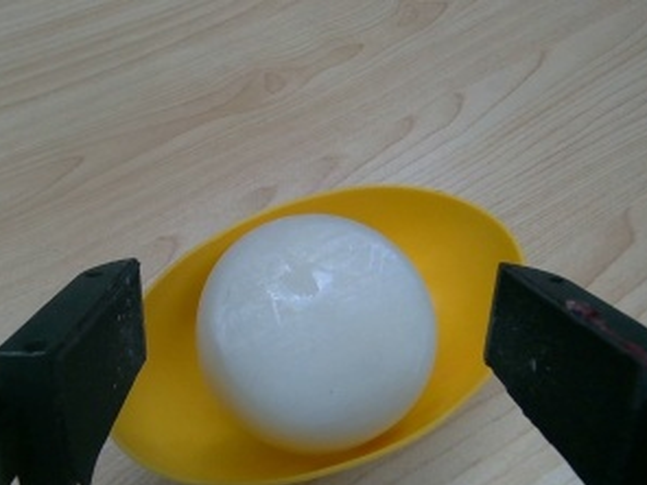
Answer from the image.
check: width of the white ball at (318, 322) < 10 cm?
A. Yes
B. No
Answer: A
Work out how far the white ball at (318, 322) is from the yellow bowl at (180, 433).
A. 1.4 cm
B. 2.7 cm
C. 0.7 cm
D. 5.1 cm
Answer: D
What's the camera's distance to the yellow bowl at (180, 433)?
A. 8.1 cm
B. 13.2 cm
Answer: B
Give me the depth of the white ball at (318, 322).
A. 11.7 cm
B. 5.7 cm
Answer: A
